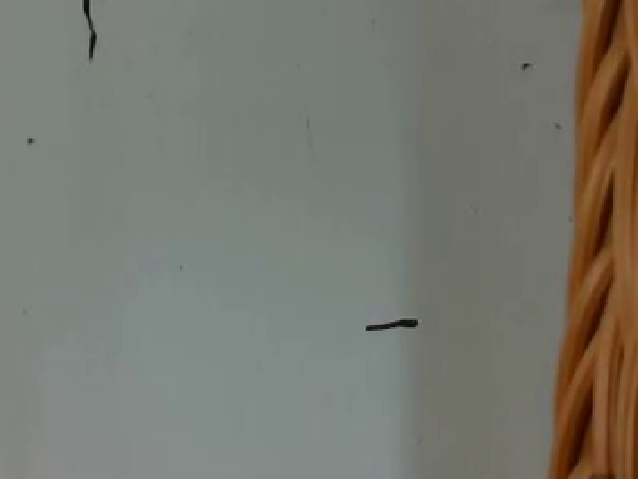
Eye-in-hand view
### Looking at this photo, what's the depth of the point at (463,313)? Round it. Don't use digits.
twenty-eight centimetres

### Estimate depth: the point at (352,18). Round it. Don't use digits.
twenty-five centimetres

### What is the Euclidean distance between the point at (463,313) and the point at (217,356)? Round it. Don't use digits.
seven centimetres

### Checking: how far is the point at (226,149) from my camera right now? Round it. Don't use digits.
twenty-four centimetres

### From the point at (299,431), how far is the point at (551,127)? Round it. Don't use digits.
ten centimetres

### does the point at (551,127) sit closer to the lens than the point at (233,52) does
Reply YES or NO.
NO

